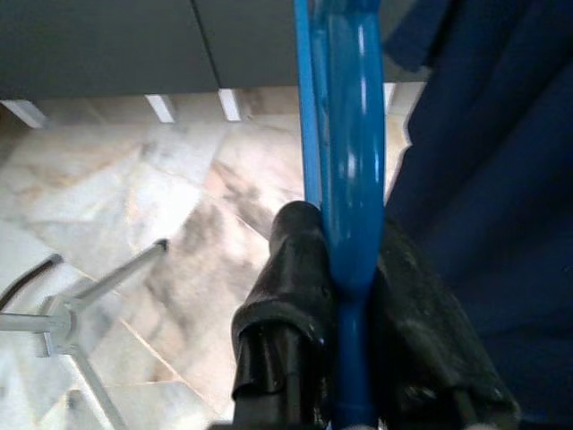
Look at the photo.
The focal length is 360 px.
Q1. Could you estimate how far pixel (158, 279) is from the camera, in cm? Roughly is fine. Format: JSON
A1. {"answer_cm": 83}

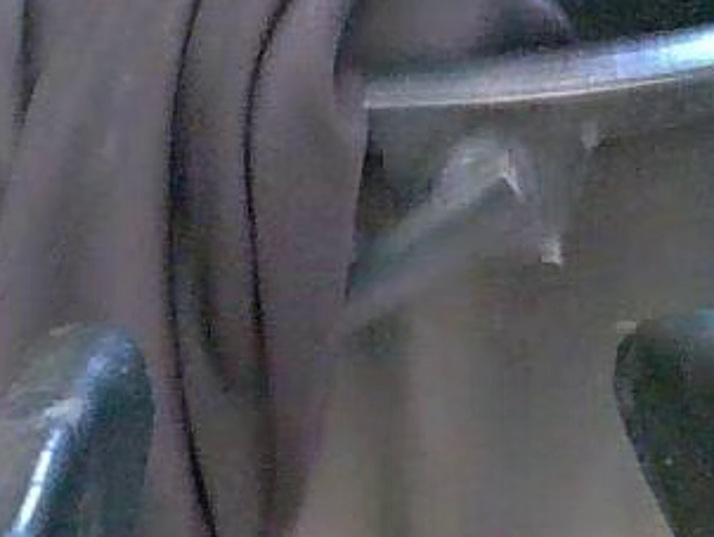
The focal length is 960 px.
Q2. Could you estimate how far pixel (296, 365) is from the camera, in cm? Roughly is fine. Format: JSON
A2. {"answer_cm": 16}

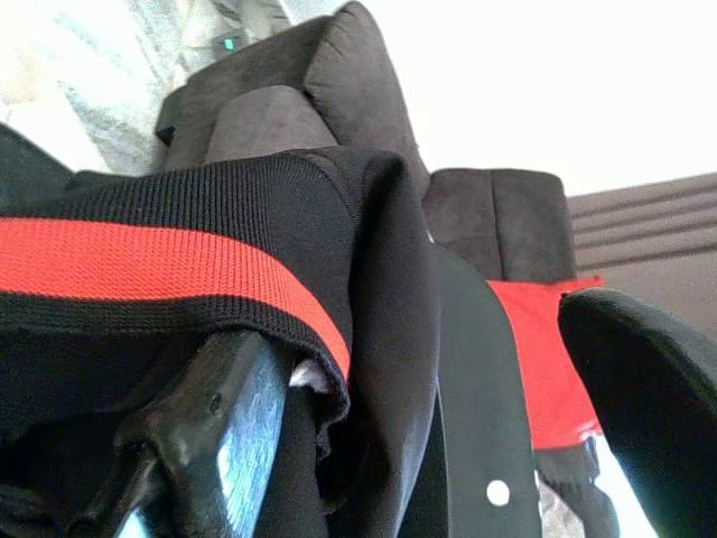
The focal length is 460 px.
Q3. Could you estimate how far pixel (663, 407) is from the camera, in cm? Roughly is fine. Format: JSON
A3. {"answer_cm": 7}

